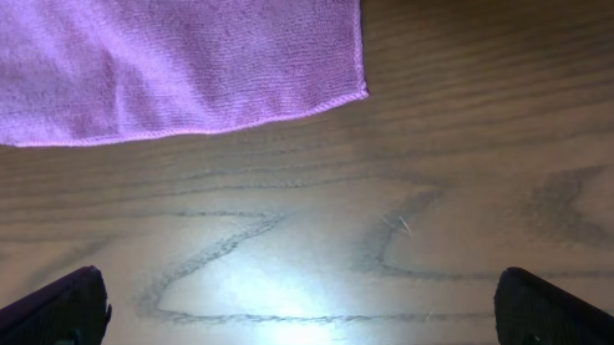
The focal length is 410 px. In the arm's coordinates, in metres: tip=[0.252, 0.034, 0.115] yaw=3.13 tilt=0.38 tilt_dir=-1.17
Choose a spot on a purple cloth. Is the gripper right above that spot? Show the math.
Purple cloth: pixel (92, 36)
Spot straight below the gripper: (332, 197)
Gap right in the image ≈ -0.133 m
Gap up in the image ≈ 0.087 m
Image right, in the arm's axes = (cos(yaw), sin(yaw)) = (cos(3.13), sin(3.13)) = (-1.000, 0.012)
Image up, in the arm's axes = (-sin(yaw), cos(yaw)) = (-0.012, -1.000)
Move = gap right * image right + gap up * image up = -0.133 * (-1.000, 0.012) + 0.087 * (-0.012, -1.000) = (0.132, -0.089) m
New position = tip + move = (0.252, 0.034) + (0.132, -0.089) = (0.384, -0.055) m
Distance to move = sqrt(0.132^2 + (-0.089)^2) = 0.159 m
Lined up (within 0.02 m)? 0.159 >= 0.02, so no
